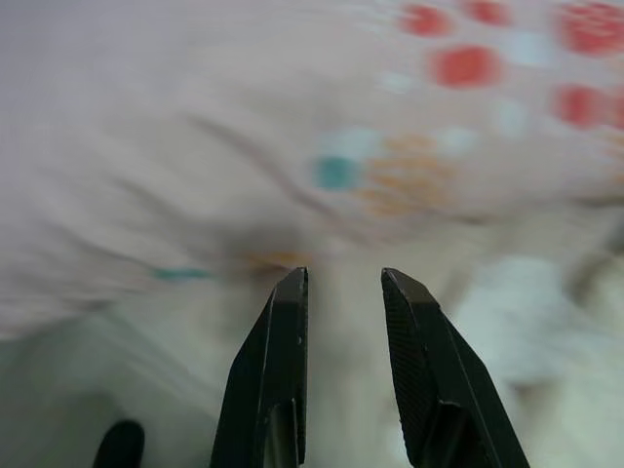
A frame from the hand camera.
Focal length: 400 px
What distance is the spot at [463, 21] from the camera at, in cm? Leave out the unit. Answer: 21.1
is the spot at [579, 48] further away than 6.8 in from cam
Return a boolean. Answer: True
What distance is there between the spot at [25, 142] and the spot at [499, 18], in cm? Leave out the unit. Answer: 25.6
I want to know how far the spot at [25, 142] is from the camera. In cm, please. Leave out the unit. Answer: 19.8
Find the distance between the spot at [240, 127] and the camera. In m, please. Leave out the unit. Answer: 0.205
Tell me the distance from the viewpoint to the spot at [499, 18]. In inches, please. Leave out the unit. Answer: 8.4
